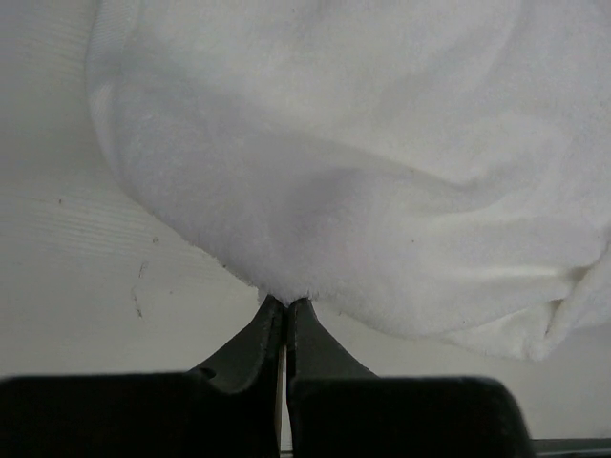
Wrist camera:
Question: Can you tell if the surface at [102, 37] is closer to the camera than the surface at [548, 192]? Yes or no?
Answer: Yes

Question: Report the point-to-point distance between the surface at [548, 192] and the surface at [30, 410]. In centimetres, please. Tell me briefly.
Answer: Roughly 40.7 cm in a straight line.

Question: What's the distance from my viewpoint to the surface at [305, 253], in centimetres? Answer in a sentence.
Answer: It's roughly 28.9 cm from the lens.

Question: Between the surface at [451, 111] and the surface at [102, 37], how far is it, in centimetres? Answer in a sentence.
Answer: My estimate is 25.1 cm.

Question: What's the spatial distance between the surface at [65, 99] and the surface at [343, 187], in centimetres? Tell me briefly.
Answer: About 18.9 cm, straight-line.

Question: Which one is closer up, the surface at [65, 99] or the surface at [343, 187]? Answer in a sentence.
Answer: That would be the surface at [65, 99].

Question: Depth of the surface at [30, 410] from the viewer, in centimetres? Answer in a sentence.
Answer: I'd say 3.1 cm.

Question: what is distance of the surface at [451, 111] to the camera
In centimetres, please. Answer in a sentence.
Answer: I'd estimate 30.1 cm.

